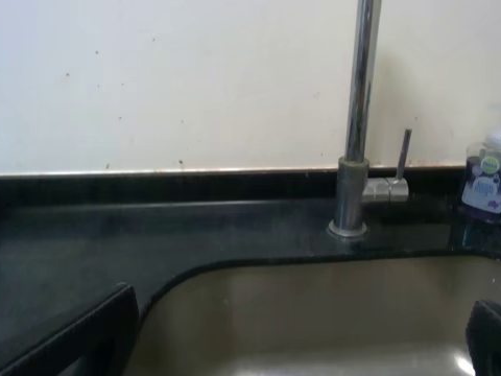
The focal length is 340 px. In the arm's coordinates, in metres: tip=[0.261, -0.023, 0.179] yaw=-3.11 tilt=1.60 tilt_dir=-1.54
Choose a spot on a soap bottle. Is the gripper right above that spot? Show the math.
Soap bottle: at (492, 171)
Spot straight below the gripper: below the picture
Offset right in the picture ≈ 0.245 m
Offset up in the picture ≈ 0.351 m
Picture right, in the arm's axes = (cos(yaw), sin(yaw)) = (cos(-3.11), sin(-3.11)) = (-1.000, -0.032)
Picture up, in the arm's axes = (-sin(yaw), cos(yaw)) = (0.032, -1.000)
Move = offset right × picture right + offset up × picture up = 0.245 × (-1.000, -0.032) + 0.351 × (0.032, -1.000) = (-0.234, -0.359) m
Goal = tip + move = (0.261, -0.023) + (-0.234, -0.359) = (0.027, -0.382) m
Length of the move = √((-0.234)² + (-0.359)²) = 0.429 m
Lined up (within 0.02 m)? 0.429 ≥ 0.02, so no
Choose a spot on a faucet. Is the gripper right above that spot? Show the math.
Faucet: at (361, 115)
Spot straight below the gripper: below the picture
Offset right in the picture ≈ 0.060 m
Offset up in the picture ≈ 0.308 m
Picture right, in the arm's axes = (cos(yaw), sin(yaw)) = (cos(-3.11), sin(-3.11)) = (-1.000, -0.032)
Picture up, in the arm's axes = (-sin(yaw), cos(yaw)) = (0.032, -1.000)
Move = offset right × picture right + offset up × picture up = 0.060 × (-1.000, -0.032) + 0.308 × (0.032, -1.000) = (-0.050, -0.310) m
Goal = tip + move = (0.261, -0.023) + (-0.050, -0.310) = (0.211, -0.333) m
Length of the move = √((-0.050)² + (-0.310)²) = 0.314 m
Lined up (within 0.02 m)? 0.314 ≥ 0.02, so no
